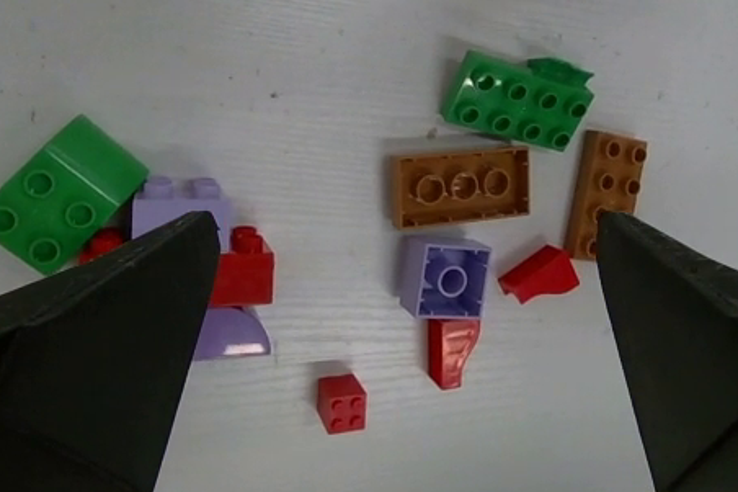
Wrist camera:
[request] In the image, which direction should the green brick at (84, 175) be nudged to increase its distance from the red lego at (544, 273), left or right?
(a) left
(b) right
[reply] (a)
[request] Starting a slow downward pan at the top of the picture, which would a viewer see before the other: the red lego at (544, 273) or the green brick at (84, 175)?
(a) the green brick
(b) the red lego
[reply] (a)
